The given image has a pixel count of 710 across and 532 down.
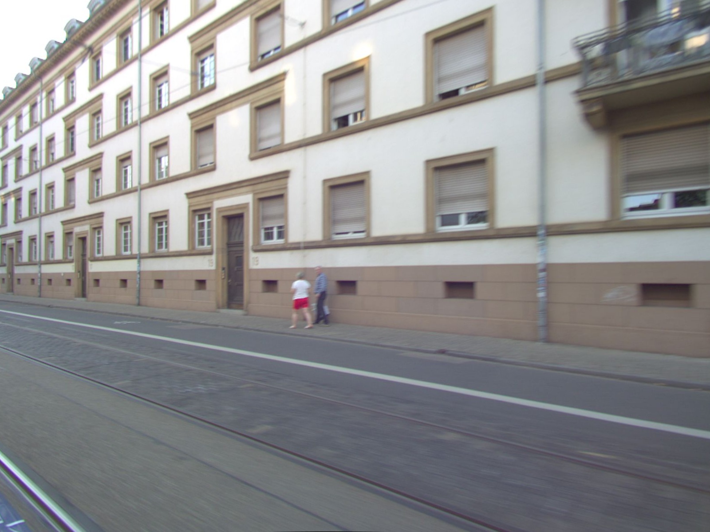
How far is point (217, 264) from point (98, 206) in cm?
1165

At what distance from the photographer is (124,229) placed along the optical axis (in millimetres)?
22551

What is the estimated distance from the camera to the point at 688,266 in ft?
26.9

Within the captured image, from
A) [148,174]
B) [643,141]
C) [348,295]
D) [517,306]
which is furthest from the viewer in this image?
[148,174]

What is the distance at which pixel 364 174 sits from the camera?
12580 mm

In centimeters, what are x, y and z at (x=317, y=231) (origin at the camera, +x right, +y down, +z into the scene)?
(-115, -103, 1361)

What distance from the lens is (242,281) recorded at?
16.3 metres

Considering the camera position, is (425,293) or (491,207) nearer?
(491,207)

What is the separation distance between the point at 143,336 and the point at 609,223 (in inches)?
423

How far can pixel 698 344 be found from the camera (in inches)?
319

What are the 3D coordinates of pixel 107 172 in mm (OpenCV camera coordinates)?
(-13258, -4853, 22950)

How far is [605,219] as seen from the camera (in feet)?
29.2

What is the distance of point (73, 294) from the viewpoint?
83.6 ft

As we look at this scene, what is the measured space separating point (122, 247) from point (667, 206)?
22464 mm

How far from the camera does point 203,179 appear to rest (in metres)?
17.5

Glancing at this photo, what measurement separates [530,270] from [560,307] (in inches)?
37.4

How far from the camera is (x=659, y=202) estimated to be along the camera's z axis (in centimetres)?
877

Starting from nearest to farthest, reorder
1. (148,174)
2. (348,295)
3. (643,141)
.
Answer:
(643,141) < (348,295) < (148,174)

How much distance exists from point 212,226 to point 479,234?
1061 cm

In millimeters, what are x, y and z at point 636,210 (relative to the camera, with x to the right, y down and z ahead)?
(5432, -1038, 8878)

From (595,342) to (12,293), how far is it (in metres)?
39.5

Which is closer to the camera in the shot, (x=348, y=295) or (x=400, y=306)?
(x=400, y=306)

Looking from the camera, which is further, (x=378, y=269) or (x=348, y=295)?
(x=348, y=295)
